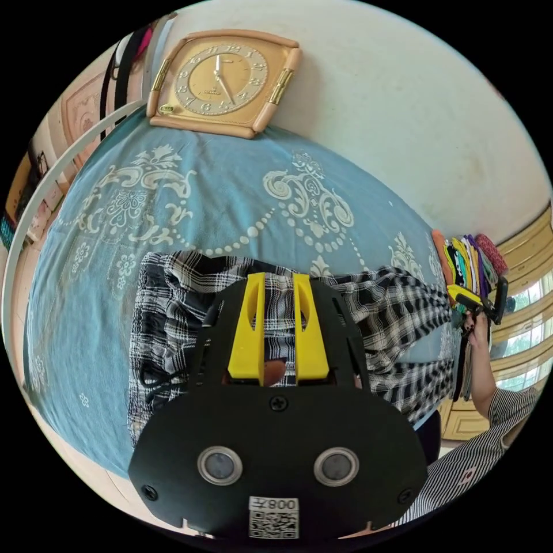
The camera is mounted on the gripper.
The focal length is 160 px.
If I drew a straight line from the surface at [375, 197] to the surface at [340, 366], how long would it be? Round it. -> 69 cm.
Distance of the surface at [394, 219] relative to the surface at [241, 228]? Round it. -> 62 cm.
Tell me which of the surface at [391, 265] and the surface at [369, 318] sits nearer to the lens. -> The surface at [369, 318].
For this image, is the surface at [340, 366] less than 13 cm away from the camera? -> Yes.
